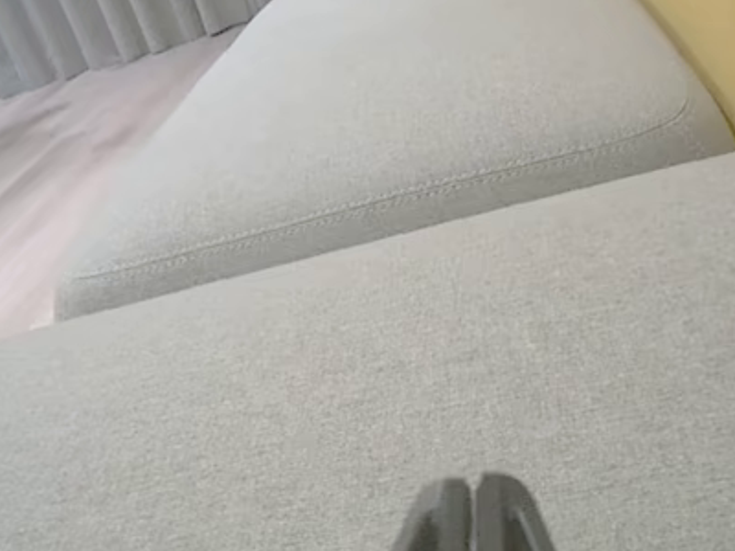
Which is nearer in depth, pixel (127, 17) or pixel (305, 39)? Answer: Pixel (305, 39).
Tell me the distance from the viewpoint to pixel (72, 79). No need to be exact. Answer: 4033 millimeters.
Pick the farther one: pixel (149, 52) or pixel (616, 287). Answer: Pixel (149, 52).
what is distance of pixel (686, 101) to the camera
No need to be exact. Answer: 685 millimeters.
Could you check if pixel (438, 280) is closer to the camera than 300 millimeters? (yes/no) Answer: No.
